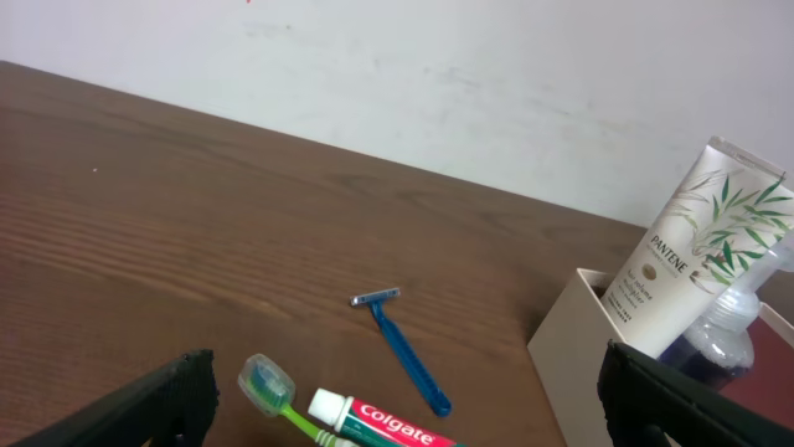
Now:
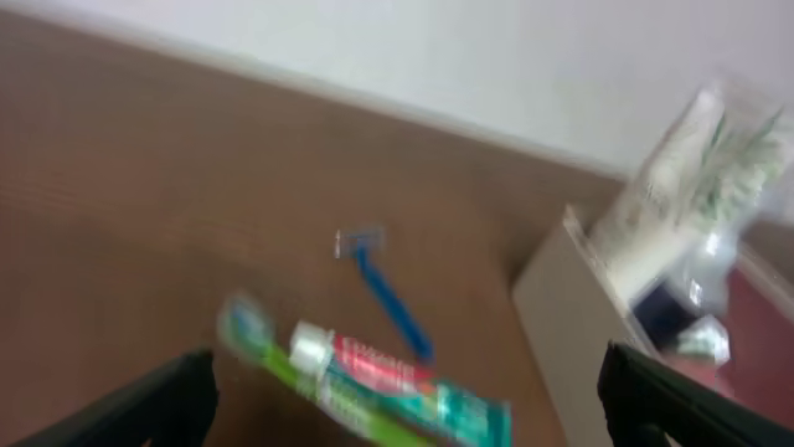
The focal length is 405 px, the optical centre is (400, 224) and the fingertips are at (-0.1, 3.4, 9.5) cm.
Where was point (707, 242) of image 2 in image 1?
[728, 291]
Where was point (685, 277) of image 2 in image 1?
[707, 329]
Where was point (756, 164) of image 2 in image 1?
[767, 215]
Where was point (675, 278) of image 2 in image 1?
[697, 329]
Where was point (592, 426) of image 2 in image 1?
out of view
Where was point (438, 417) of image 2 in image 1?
out of view
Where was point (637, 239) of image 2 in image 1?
[654, 290]
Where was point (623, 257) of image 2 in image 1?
[641, 311]
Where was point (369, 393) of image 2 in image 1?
out of view
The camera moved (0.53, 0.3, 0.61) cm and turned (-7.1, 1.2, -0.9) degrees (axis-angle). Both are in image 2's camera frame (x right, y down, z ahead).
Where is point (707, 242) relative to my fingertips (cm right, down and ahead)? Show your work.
In image 1: (728, 291)
Lens distortion: small
Without the rotation = (728, 291) rotated by (7.1, -1.2, 0.9) degrees = (709, 244)
Shift in x = 709 - 707 = 2 px, too small to triangulate
Estimated depth ≈ 25.6 cm
Right of the camera ≈ 19.8 cm
Down from the camera ≈ 1.2 cm
Offset = (right, down, depth) - fingertips = (19.8, 1.2, 25.6) - (-0.1, 3.4, 9.5) = (19.9, -2.2, 16.1) cm
Would the fingertips close on that exact spot? no
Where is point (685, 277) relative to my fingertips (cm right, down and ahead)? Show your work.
In image 1: (707, 329)
Lens distortion: small
Without the rotation = (707, 329) rotated by (7.1, -1.2, 0.9) degrees = (685, 280)
Shift in y = 280 - 277 = 3 px, too small to triangulate
Estimated depth ≈ 26.1 cm
Right of the camera ≈ 18.7 cm
Down from the camera ≈ 3.5 cm
Offset = (right, down, depth) - fingertips = (18.7, 3.5, 26.1) - (-0.1, 3.4, 9.5) = (18.8, 0.1, 16.6) cm
Would the fingertips close on that exact spot? no
